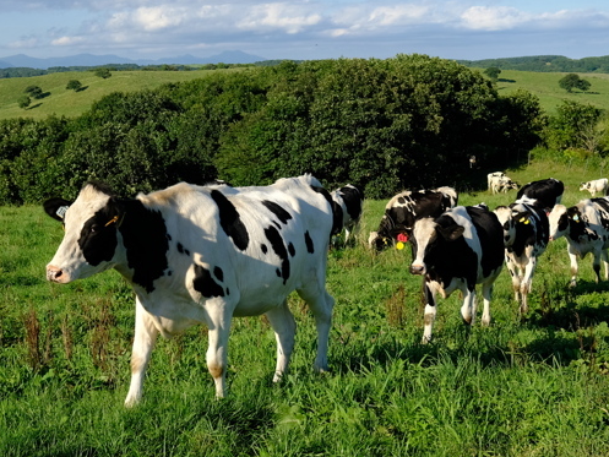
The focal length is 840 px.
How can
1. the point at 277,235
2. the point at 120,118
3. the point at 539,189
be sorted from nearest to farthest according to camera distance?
the point at 277,235 → the point at 539,189 → the point at 120,118

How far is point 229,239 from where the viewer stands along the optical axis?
7.19 metres

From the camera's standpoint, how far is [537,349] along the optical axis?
9611 millimetres

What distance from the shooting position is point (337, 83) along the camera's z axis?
63.5 meters

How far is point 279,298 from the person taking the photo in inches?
303

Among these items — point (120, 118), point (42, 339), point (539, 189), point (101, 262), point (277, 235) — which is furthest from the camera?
point (120, 118)

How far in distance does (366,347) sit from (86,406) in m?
3.06

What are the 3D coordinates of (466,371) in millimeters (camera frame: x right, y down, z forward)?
(1505, 1335, 7778)

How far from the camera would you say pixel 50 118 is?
257 ft

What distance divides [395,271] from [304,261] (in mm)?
8189

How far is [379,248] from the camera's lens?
1830 centimetres

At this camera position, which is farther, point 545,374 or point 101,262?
point 545,374

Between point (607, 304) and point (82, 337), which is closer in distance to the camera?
point (82, 337)

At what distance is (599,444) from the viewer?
6271mm

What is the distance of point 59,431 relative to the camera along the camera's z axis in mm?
6316

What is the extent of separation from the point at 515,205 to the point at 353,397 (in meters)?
9.51

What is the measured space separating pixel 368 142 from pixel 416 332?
157 feet

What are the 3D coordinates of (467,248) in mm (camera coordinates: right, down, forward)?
(2263, 274, 11627)

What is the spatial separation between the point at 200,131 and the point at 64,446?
63.3 meters

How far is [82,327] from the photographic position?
36.7 ft

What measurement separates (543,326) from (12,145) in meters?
68.7

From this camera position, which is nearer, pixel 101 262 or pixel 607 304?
pixel 101 262

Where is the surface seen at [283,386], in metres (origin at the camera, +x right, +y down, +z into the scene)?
(-0.19, 1.42, 7.50)
